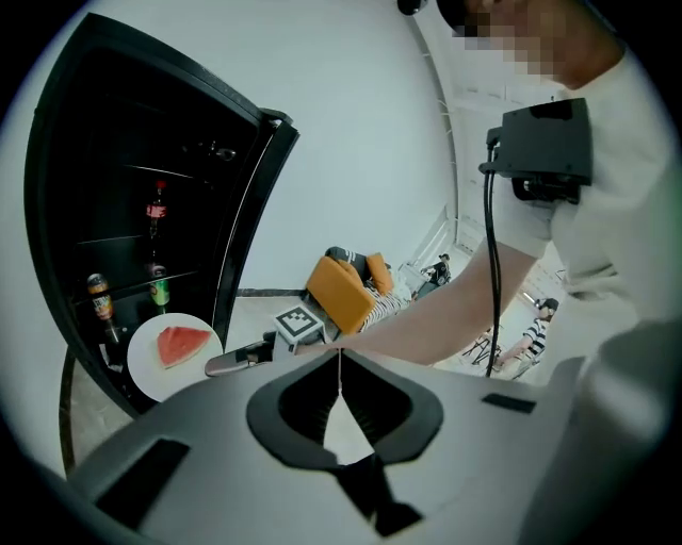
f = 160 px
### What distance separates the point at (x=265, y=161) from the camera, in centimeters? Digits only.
25.3

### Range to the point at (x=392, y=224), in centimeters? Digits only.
183.3

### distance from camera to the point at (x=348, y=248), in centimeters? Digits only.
160.8

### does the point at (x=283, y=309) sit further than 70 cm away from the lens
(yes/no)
Yes

